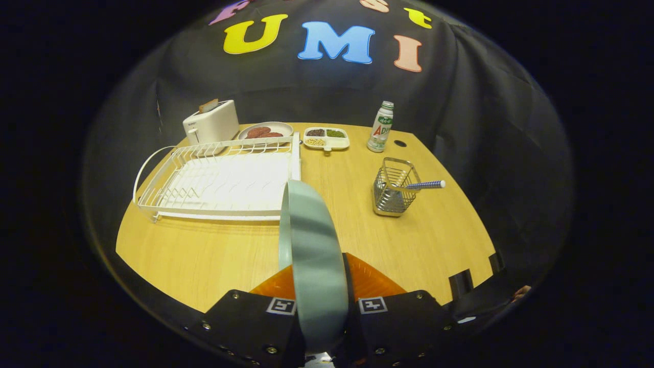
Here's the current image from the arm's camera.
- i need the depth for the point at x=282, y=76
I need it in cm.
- 58.3 cm
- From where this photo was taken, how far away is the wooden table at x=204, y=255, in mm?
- 219 mm
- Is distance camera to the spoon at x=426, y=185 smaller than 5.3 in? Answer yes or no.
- No
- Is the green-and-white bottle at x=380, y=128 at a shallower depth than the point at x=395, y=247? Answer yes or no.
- No
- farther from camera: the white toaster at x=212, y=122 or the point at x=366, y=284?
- The white toaster at x=212, y=122
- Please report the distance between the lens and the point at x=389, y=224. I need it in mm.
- 316 mm
